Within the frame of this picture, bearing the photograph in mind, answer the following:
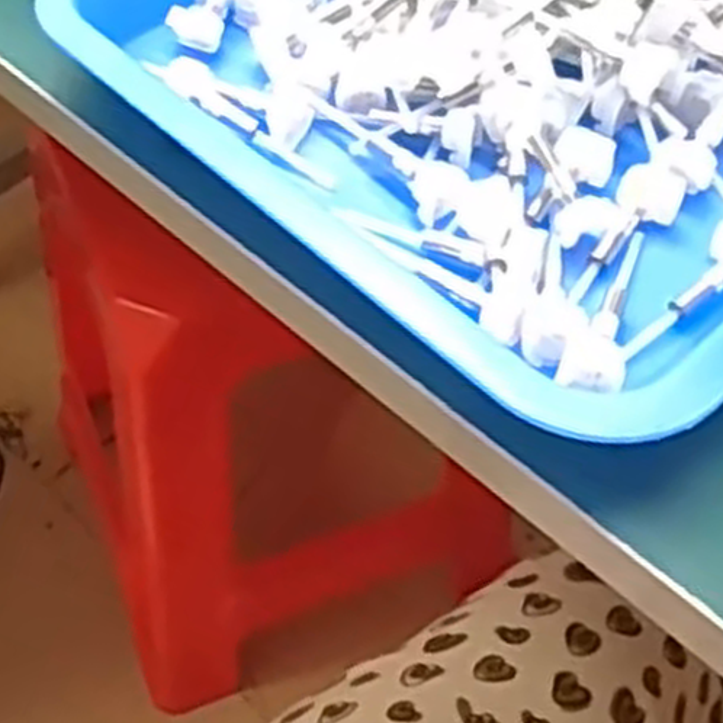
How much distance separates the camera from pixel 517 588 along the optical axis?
1.874 ft

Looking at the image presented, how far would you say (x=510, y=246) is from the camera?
33.3 cm

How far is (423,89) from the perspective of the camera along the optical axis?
0.36 metres

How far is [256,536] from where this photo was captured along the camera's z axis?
3.700 feet

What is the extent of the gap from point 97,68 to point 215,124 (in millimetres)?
41

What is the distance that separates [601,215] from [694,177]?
0.108ft

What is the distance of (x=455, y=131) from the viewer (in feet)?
1.20

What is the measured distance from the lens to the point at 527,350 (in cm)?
31.9

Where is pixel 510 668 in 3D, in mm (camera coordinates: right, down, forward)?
(65, 137, 522)

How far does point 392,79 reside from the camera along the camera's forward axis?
0.37m

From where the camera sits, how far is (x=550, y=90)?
1.211 feet

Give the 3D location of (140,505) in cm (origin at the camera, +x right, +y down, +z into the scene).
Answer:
(-16.1, 10.4, 81.7)

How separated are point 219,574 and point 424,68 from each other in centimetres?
60.5

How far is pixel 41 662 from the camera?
3.625 ft

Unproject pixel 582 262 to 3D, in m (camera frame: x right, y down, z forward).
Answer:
(0.064, -0.029, 0.344)

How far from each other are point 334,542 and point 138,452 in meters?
0.23
